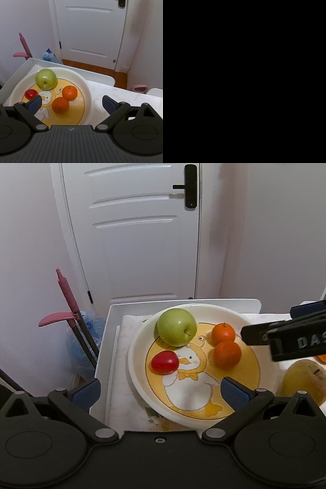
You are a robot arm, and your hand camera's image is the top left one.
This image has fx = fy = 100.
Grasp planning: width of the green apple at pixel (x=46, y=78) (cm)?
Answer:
Best guess: 5.4 centimetres.
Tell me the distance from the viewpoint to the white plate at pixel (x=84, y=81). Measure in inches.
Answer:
Around 9.8 inches.
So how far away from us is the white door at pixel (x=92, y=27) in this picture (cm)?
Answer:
The depth is 102.4 centimetres.
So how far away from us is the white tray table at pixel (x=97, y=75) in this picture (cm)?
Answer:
The camera is 25.9 centimetres from the white tray table at pixel (x=97, y=75).
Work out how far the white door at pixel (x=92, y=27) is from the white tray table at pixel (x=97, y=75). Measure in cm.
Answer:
Roughly 91.9 centimetres.
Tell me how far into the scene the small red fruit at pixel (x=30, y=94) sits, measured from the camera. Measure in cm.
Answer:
Estimated at 23.4 centimetres.
